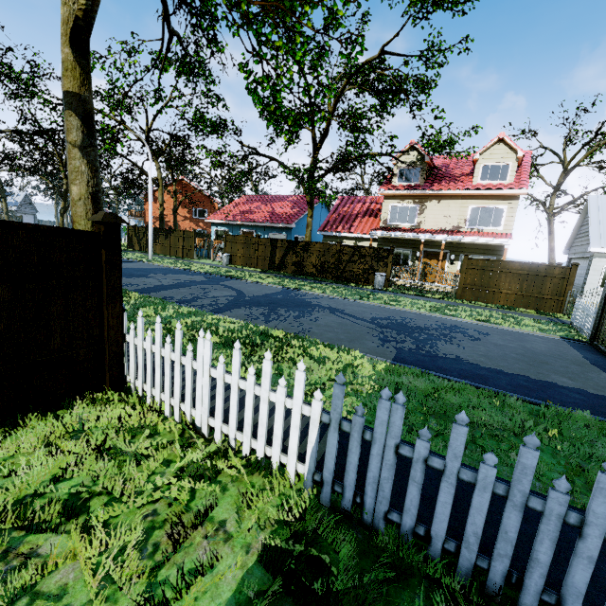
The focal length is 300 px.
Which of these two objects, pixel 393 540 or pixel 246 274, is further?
pixel 246 274

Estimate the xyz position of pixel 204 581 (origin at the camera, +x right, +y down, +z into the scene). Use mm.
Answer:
(-634, 1786, 1940)

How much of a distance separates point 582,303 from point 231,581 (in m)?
14.9

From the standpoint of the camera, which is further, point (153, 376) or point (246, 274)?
point (246, 274)

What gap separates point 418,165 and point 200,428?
2166cm

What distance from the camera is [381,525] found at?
2402mm

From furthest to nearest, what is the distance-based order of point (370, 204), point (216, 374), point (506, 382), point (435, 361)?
point (370, 204)
point (435, 361)
point (506, 382)
point (216, 374)

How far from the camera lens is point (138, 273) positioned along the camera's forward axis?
16.4 metres

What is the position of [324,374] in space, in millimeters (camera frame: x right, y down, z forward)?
(387, 1298, 5500)

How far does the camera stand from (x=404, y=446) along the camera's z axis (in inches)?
88.4

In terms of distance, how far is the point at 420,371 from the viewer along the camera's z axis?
5.97 m

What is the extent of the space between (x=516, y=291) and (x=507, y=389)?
11.5 metres

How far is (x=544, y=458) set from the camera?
12.0 feet

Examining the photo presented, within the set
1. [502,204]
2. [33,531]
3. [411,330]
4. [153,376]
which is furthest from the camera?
[502,204]

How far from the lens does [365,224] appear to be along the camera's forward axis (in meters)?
23.7

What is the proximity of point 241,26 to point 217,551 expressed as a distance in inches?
549

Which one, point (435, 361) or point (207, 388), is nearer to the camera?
point (207, 388)

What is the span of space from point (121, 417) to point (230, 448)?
1271 millimetres

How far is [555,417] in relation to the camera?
4.50m

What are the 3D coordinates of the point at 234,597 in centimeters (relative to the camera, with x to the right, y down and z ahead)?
(-43, 182, 188)

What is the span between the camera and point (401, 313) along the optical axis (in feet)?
39.8

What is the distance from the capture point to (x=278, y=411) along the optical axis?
2.81 m

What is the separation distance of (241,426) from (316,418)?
146 centimetres
